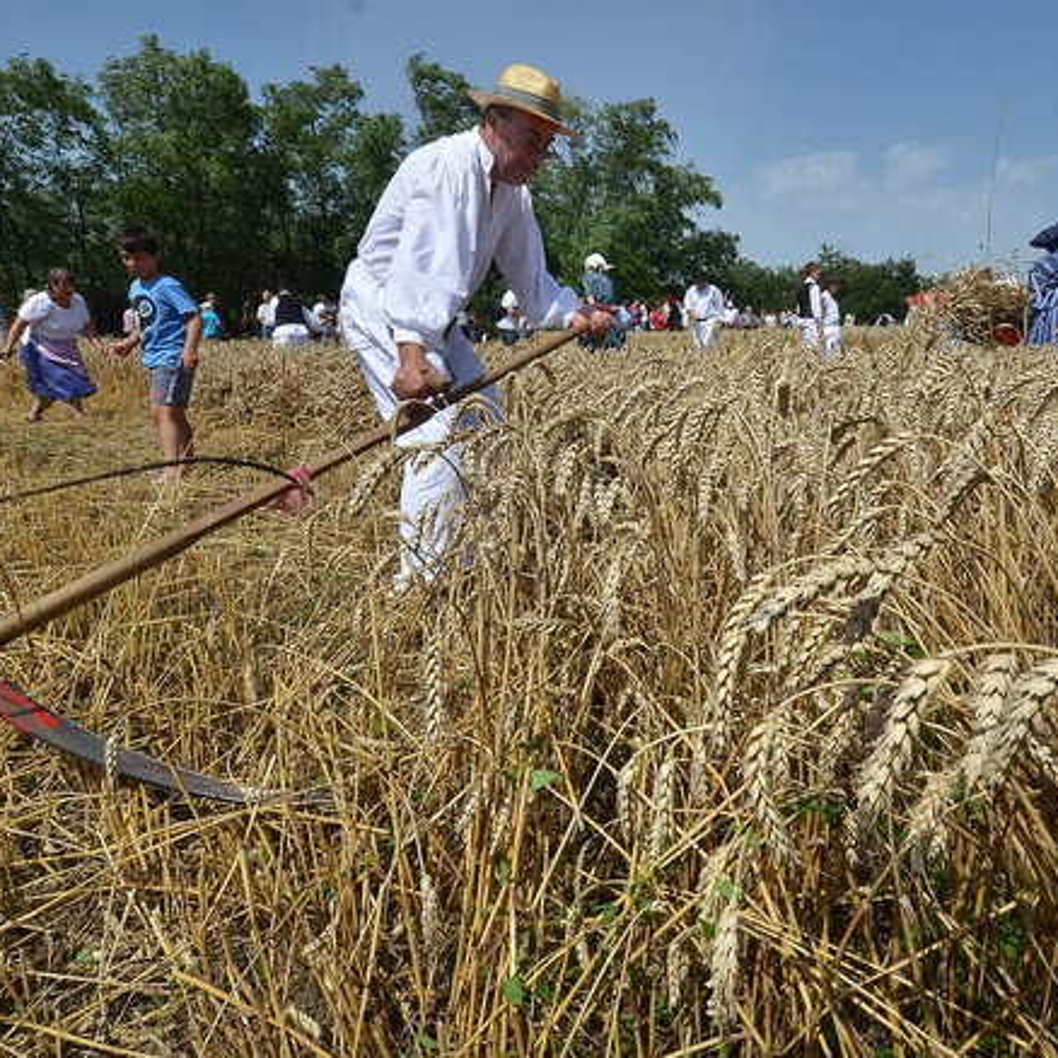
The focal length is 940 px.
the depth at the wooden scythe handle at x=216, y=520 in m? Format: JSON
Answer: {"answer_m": 1.95}
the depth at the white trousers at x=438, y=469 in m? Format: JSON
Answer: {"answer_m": 2.89}
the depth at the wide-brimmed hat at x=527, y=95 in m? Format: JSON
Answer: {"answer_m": 2.96}
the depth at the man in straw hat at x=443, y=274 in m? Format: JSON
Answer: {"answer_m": 2.91}
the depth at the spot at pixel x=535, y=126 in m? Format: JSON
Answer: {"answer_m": 2.96}
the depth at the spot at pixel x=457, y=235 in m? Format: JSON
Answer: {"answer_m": 2.93}
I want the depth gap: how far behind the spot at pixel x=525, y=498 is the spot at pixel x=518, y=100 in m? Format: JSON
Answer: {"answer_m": 0.97}
